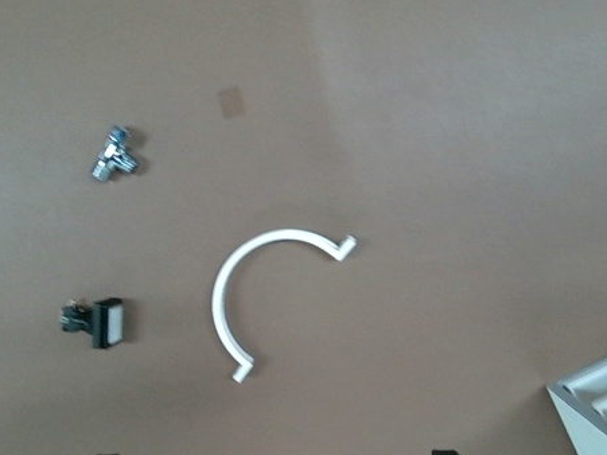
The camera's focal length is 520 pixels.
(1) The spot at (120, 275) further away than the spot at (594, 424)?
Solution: Yes.
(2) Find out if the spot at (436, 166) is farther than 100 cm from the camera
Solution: No.
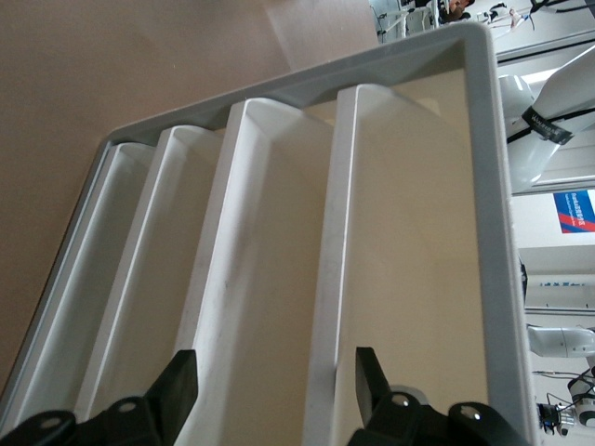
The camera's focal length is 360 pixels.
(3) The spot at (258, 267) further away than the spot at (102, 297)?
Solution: No.
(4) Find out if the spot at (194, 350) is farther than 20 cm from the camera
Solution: No.
